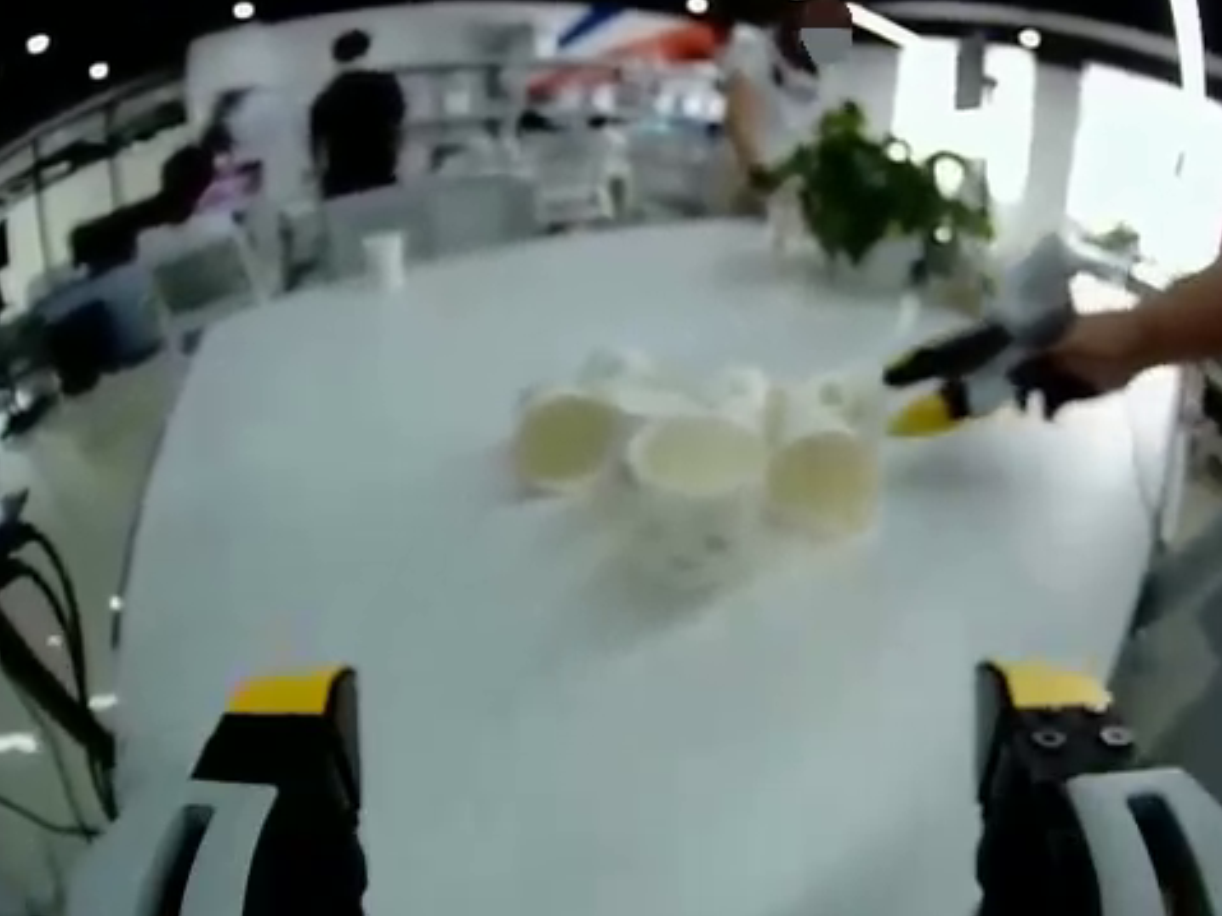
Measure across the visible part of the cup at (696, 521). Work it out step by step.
Real size ~ 10.2 cm
Endpoints: (696, 417), (696, 590)
Size in pixels = 590 - 417 = 173 px
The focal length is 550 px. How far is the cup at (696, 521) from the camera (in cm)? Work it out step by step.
Depth = focal length * real size / size in pixels = 550 * 10.2 / 173 = 32.4 cm
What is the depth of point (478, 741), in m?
0.223
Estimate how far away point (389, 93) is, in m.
1.871
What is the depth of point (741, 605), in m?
0.302
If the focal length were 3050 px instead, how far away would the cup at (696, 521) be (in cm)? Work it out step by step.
Depth = focal length * real size / size in pixels = 3050 * 10.2 / 173 = 179.8 cm
